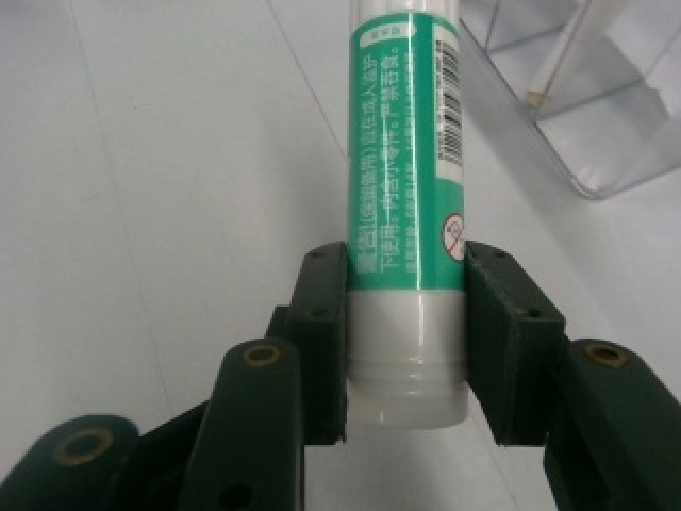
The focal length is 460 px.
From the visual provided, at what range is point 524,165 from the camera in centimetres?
18.3

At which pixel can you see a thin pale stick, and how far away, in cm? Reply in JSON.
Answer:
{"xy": [558, 54], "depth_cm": 16.2}

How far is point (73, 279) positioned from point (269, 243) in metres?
0.075

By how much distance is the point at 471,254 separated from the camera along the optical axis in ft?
0.276

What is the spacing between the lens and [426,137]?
0.258ft

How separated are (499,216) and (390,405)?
0.120 metres

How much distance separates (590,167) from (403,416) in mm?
152

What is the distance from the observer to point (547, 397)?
0.069 metres

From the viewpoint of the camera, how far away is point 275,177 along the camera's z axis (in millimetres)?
189

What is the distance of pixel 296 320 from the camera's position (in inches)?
2.71

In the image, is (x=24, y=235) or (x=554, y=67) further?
(x=24, y=235)

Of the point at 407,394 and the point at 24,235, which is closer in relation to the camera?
the point at 407,394

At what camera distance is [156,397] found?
0.524 feet

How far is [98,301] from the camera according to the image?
0.175 meters

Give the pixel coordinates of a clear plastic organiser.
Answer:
[616, 128]

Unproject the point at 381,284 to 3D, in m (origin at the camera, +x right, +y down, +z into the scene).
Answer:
(0.007, 0.005, 0.077)

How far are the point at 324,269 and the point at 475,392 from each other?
34 mm

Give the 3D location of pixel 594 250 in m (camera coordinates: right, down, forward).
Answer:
(0.095, -0.002, 0.167)

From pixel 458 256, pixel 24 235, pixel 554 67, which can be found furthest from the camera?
pixel 24 235
